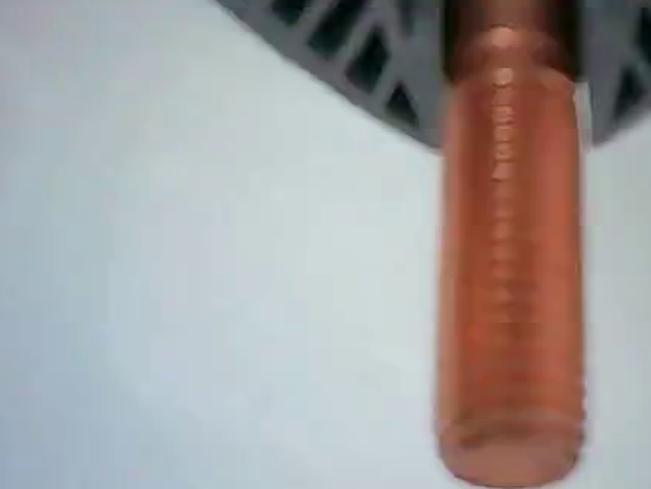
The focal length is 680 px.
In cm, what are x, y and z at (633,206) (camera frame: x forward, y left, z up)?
(19.4, -8.7, 1.1)

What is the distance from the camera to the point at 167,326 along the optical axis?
230 mm

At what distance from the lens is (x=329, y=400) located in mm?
232

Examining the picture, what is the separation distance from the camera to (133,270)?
0.224 meters

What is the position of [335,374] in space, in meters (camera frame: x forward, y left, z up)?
(0.228, -0.003, -0.044)

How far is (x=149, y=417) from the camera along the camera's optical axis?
0.246 metres

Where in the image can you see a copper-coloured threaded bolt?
[509,258]

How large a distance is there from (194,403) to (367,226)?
0.091 m

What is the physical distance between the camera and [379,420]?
0.232 meters

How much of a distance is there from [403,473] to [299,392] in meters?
0.048

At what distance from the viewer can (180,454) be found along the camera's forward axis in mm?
249

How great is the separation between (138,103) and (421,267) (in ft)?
0.322

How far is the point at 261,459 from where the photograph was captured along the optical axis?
0.245 meters

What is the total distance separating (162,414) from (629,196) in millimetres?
170

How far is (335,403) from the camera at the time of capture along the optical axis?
23.2cm
